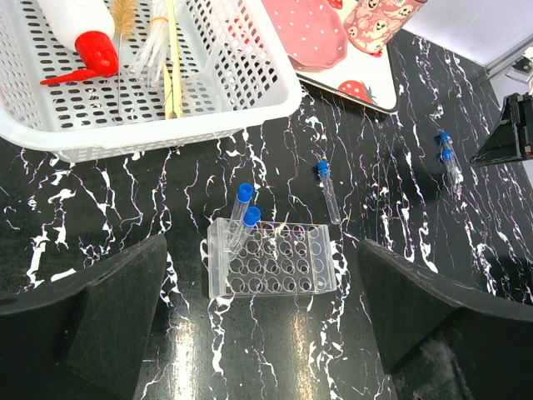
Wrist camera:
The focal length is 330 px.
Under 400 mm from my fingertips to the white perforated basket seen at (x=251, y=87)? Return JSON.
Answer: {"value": true}
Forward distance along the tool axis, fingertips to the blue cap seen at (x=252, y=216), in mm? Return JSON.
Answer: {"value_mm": 91}
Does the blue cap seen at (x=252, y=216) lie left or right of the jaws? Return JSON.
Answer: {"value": "left"}
